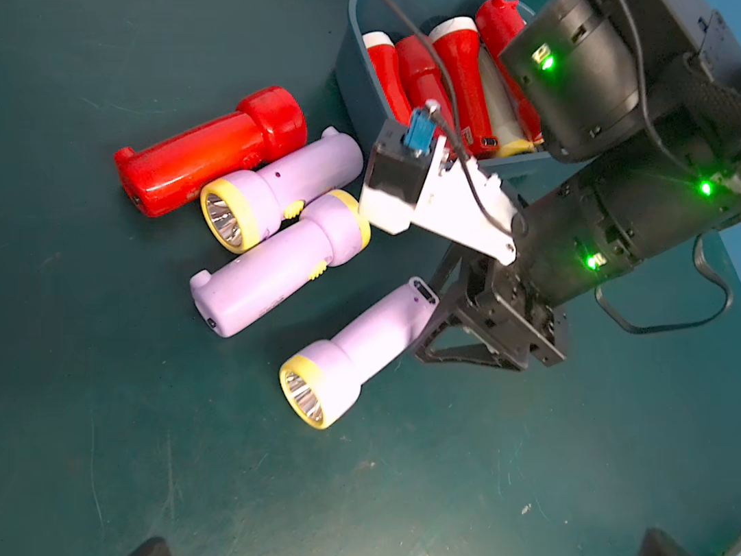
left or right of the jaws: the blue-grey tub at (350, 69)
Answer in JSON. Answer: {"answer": "left"}
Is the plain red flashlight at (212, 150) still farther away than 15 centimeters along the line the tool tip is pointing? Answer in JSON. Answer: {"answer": true}
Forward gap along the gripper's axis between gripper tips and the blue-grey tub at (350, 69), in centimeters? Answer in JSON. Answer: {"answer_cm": 32.9}
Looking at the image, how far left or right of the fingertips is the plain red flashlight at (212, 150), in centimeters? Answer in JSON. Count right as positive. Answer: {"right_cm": -12.4}
